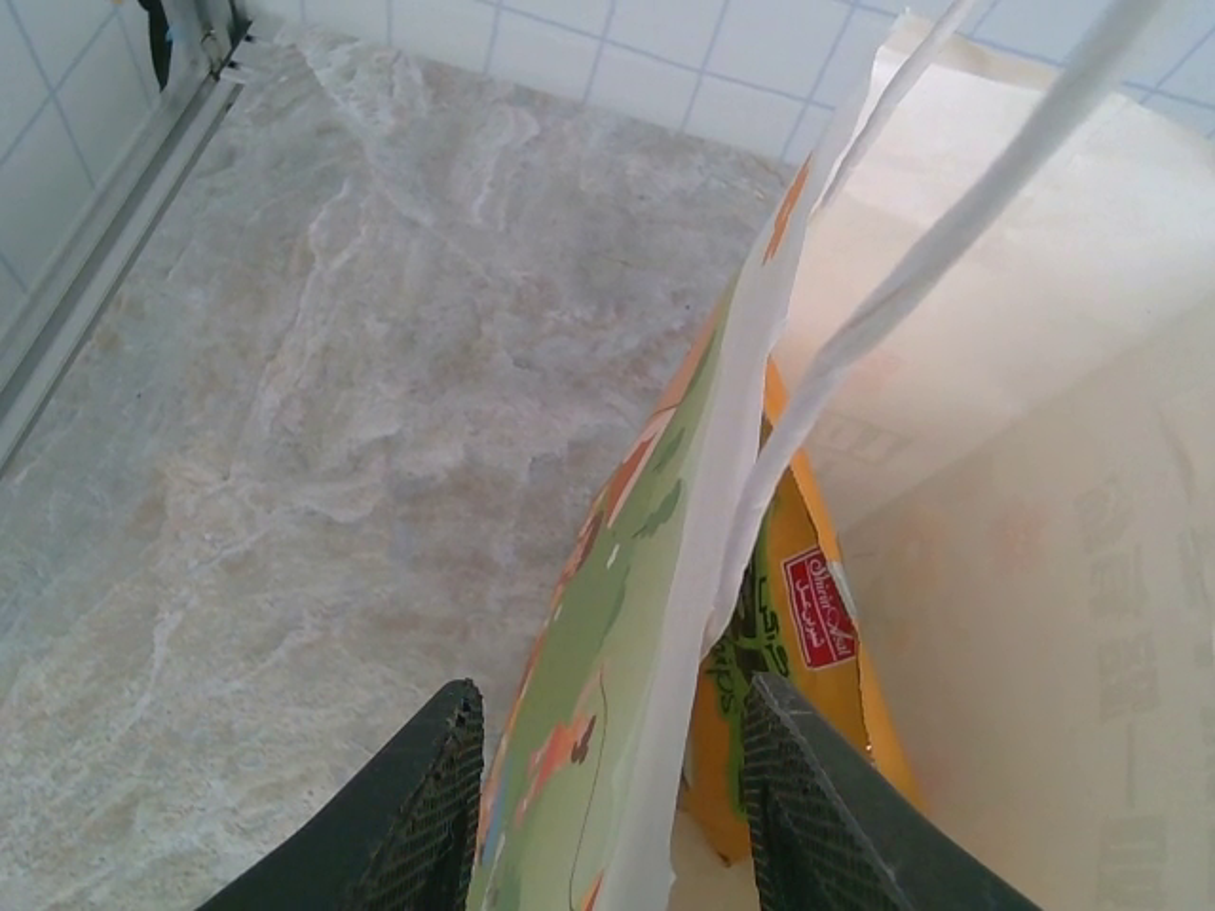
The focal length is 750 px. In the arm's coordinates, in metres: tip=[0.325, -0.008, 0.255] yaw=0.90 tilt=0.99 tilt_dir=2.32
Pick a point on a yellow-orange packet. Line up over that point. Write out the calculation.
Yellow-orange packet: pixel (805, 629)
Where the gripper would land: (476, 813)
Gap right in the image ≈ 0.078 m
Gap up in the image ≈ 0.042 m
Image right, in the arm's axes = (cos(yaw), sin(yaw)) = (cos(0.90), sin(0.90)) = (0.622, 0.783)
Image up, in the arm's axes = (-sin(yaw), cos(yaw)) = (-0.783, 0.622)
Move = gap right × image right + gap up × image up = 0.078 × (0.622, 0.783) + 0.042 × (-0.783, 0.622) = (0.016, 0.087) m
Goal = tip + move = (0.325, -0.008) + (0.016, 0.087) = (0.341, 0.079) m
Distance to move = √(0.016² + 0.087²) = 0.088 m
Lined up already (within 0.02 m)? 0.088 ≥ 0.02, so no
